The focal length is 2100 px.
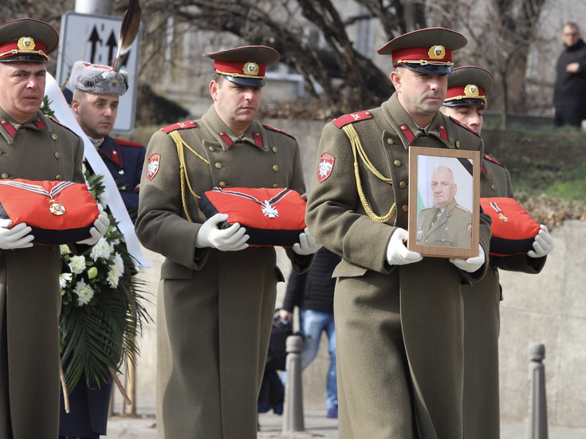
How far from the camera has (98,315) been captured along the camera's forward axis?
12.9 meters

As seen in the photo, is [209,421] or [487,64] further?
[487,64]

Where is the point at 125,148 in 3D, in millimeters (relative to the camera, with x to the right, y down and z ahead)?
(-1178, -499, 14789)

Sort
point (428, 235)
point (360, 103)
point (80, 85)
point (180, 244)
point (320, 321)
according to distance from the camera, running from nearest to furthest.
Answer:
1. point (428, 235)
2. point (180, 244)
3. point (80, 85)
4. point (320, 321)
5. point (360, 103)

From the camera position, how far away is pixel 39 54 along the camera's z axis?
1094 cm

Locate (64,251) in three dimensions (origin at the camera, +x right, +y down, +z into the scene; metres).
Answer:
(-1.37, 0.19, 12.58)

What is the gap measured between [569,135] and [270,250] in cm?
1367

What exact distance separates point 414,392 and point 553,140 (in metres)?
15.1

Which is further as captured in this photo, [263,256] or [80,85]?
[80,85]

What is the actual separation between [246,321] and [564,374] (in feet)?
29.0

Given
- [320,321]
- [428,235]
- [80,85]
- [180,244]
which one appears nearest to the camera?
[428,235]

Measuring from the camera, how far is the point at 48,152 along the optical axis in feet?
35.9

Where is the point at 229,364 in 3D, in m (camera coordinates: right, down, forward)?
(-0.35, 0.79, 11.39)

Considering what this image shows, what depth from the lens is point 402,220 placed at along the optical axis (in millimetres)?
10129

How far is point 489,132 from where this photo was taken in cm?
2492

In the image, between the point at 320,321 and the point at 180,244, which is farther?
the point at 320,321

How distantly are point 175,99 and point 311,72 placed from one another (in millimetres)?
10151

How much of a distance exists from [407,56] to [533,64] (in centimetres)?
2092

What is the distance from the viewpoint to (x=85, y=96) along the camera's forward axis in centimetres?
1421

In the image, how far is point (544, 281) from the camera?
2034 centimetres

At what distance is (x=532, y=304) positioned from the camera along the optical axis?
20.4 metres

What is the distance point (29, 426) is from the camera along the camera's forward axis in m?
10.4

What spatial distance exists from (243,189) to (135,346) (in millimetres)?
2593
